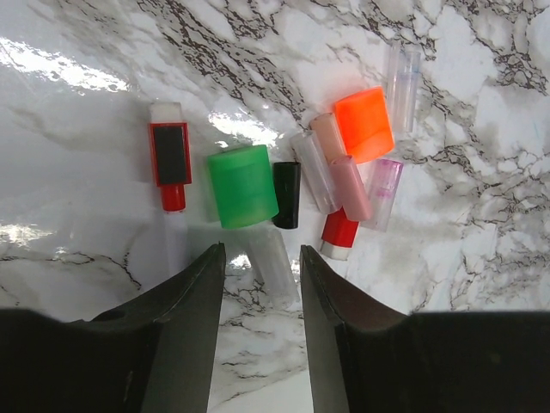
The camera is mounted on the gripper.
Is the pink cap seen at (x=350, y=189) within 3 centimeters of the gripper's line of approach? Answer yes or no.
No
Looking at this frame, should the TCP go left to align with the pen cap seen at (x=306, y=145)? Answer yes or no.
No
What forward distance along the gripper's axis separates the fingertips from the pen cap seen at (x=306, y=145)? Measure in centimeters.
About 3.7 centimeters
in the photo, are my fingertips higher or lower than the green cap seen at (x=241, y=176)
Lower
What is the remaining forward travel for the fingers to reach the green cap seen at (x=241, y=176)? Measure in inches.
About 0.6 inches
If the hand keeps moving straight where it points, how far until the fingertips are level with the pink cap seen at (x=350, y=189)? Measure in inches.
About 1.0 inches
